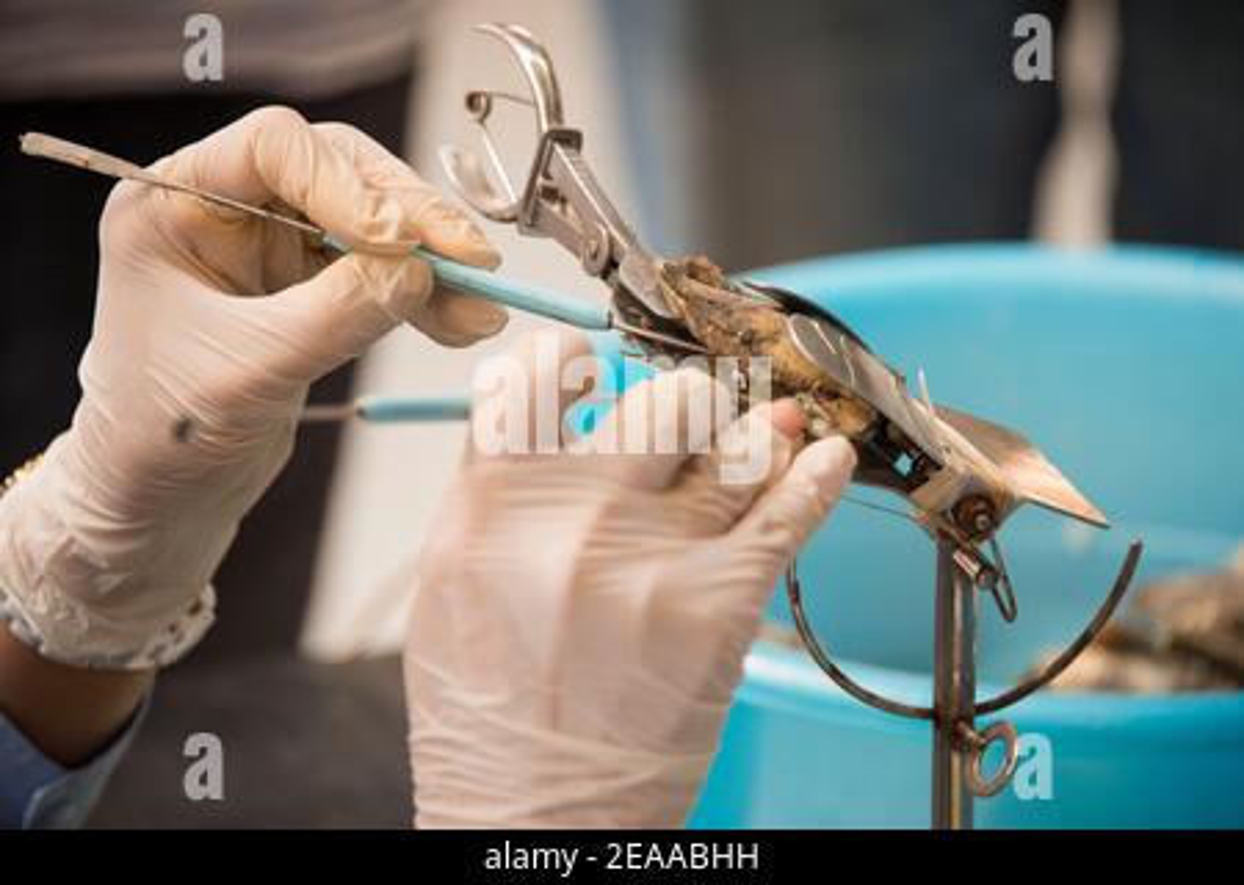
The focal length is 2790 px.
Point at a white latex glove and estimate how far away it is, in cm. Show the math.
Location: (601, 612)
Opposite edges: (435, 822), (789, 402)
Apparent size = √((789 - 435)² + (822 - 402)²) = 549 px
Actual size ≈ 14.2 cm
Distance = focal length × actual size / apparent size = 2790 × 14.2 / 549 = 72.2 cm
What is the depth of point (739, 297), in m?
0.75
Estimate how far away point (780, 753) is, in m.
0.89
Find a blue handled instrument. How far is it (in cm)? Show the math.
Location: (324, 239)
Opposite edges: (20, 139), (700, 349)
Apparent size = √((700 - 20)² + (349 - 139)²) = 712 px
Actual size ≈ 19.4 cm
Distance = focal length × actual size / apparent size = 2790 × 19.4 / 712 = 76.0 cm
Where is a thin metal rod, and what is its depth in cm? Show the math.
Location: (952, 692)
Opposite edges: (952, 543), (952, 828)
Apparent size = 828 - 543 = 285 px
Actual size ≈ 8.0 cm
Distance = focal length × actual size / apparent size = 2790 × 8.0 / 285 = 78.3 cm
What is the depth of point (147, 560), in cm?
84.6
